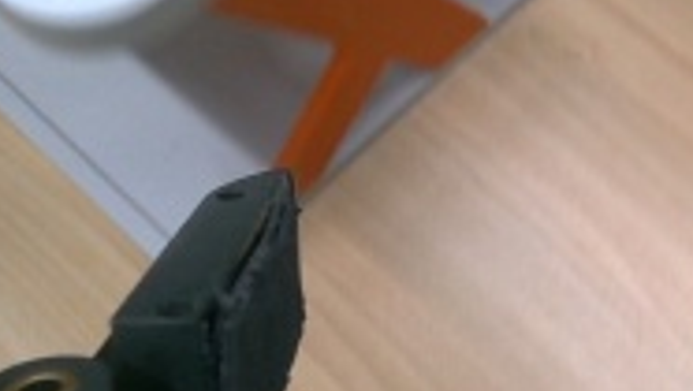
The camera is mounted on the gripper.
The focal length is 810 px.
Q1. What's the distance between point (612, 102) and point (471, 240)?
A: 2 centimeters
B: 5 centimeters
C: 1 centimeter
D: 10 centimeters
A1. D

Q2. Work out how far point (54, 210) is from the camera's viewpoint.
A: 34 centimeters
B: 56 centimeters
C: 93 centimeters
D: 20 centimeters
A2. A

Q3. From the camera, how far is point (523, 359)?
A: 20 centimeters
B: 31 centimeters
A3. B

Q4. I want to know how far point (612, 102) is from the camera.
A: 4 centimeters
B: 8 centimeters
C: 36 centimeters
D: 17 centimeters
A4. C

